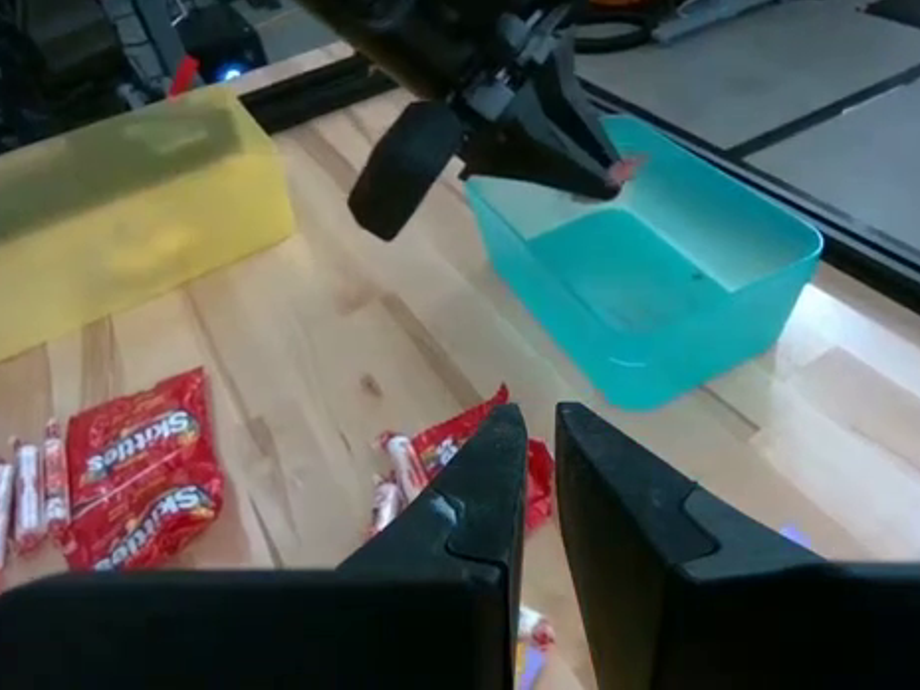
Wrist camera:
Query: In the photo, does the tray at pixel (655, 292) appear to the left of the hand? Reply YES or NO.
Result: NO
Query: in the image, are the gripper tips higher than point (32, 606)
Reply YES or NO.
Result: YES
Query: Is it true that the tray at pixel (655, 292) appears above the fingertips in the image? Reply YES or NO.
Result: YES
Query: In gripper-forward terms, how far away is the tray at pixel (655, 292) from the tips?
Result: 28.8 centimetres
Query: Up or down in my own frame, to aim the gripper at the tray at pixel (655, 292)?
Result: down
